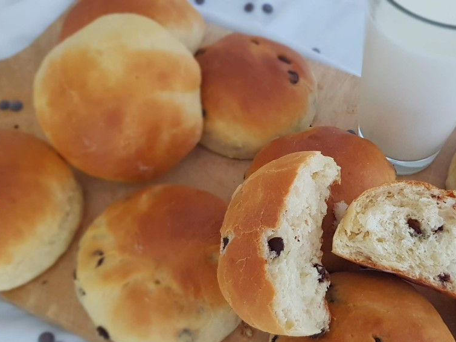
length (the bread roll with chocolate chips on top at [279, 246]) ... 0.080 m
